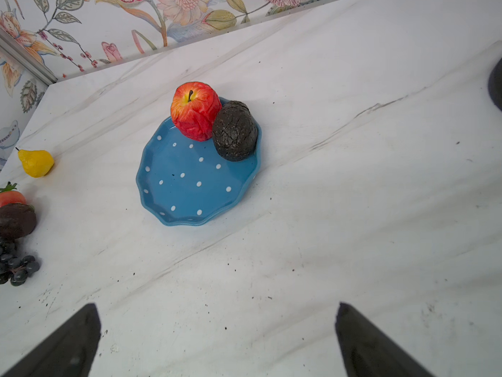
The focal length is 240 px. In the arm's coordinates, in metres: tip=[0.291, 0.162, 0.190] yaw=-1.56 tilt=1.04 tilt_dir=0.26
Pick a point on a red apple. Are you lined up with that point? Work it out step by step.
Red apple: pixel (195, 111)
Spot straight below the gripper: (288, 331)
Error right in the picture ≈ -0.076 m
Error up in the picture ≈ 0.233 m
Picture right, in the arm's axes = (cos(yaw), sin(yaw)) = (cos(-1.56), sin(-1.56)) = (0.011, -1.000)
Picture up, in the arm's axes = (-sin(yaw), cos(yaw)) = (1.000, 0.011)
Move = error right × picture right + error up × picture up = -0.076 × (0.011, -1.000) + 0.233 × (1.000, 0.011) = (0.232, 0.079) m
Goal = tip + move = (0.291, 0.162) + (0.232, 0.079) = (0.523, 0.241) m
Length of the move = √(0.232² + 0.079²) = 0.245 m
Lined up (within 0.02 m)? 0.245 ≥ 0.02, so no
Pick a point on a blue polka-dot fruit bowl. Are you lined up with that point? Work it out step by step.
Blue polka-dot fruit bowl: pixel (189, 187)
Spot straight below the gripper: (288, 331)
Error right in the picture ≈ -0.113 m
Error up in the picture ≈ 0.165 m
Picture right, in the arm's axes = (cos(yaw), sin(yaw)) = (cos(-1.56), sin(-1.56)) = (0.011, -1.000)
Picture up, in the arm's axes = (-sin(yaw), cos(yaw)) = (1.000, 0.011)
Move = error right × picture right + error up × picture up = -0.113 × (0.011, -1.000) + 0.165 × (1.000, 0.011) = (0.164, 0.115) m
Goal = tip + move = (0.291, 0.162) + (0.164, 0.115) = (0.455, 0.277) m
Length of the move = √(0.164² + 0.115²) = 0.200 m
Lined up (within 0.02 m)? 0.200 ≥ 0.02, so no
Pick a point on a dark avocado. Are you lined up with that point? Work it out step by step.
Dark avocado: pixel (234, 130)
Spot straight below the gripper: (288, 331)
Error right in the picture ≈ -0.027 m
Error up in the picture ≈ 0.192 m
Picture right, in the arm's axes = (cos(yaw), sin(yaw)) = (cos(-1.56), sin(-1.56)) = (0.011, -1.000)
Picture up, in the arm's axes = (-sin(yaw), cos(yaw)) = (1.000, 0.011)
Move = error right × picture right + error up × picture up = -0.027 × (0.011, -1.000) + 0.192 × (1.000, 0.011) = (0.192, 0.029) m
Goal = tip + move = (0.291, 0.162) + (0.192, 0.029) = (0.483, 0.191) m
Length of the move = √(0.192² + 0.029²) = 0.194 m
Lined up (within 0.02 m)? 0.194 ≥ 0.02, so no
